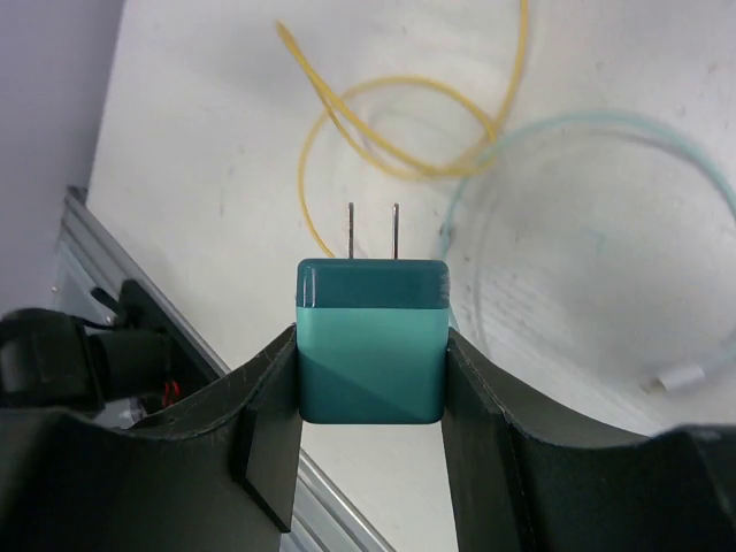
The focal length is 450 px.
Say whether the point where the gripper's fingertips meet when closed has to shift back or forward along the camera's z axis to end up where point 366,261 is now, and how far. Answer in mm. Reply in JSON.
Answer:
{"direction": "back", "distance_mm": 28}

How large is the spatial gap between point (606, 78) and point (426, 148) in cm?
9.7

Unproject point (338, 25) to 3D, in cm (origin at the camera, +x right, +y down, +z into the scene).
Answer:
(-2.6, -17.1, 29.9)

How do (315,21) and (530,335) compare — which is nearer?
(530,335)

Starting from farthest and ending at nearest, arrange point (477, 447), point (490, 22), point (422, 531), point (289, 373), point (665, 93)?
1. point (422, 531)
2. point (490, 22)
3. point (665, 93)
4. point (289, 373)
5. point (477, 447)

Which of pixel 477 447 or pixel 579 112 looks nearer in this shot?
pixel 477 447

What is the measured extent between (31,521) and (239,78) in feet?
1.268

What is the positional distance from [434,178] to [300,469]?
9.07 inches

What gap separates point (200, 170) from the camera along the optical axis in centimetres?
40.2

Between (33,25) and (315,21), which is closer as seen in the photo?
(315,21)

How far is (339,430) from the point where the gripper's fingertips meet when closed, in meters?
0.185

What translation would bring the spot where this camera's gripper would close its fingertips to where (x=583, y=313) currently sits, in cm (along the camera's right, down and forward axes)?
(10.0, -0.4, 6.5)

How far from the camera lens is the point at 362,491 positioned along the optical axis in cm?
30.2

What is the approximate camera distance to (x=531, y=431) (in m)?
0.063

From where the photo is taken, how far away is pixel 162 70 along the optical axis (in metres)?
0.436

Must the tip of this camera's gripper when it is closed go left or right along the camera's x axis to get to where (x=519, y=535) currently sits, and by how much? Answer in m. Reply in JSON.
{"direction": "right", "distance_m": 0.023}

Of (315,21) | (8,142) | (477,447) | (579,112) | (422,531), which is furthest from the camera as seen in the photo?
(8,142)

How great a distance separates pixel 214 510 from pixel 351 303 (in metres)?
0.064

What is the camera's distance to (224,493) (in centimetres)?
6.6

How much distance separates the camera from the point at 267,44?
34.2 cm

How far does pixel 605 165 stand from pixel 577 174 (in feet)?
0.040

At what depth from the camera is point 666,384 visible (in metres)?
0.195

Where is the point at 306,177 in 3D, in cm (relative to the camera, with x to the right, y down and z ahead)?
(-5.0, -7.5, 32.2)

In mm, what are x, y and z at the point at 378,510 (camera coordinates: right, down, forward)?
(1, 148, 294)

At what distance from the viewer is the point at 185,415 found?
0.076 meters

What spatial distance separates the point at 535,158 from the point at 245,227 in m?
0.234

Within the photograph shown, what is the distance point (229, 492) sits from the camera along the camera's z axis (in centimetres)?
6.8
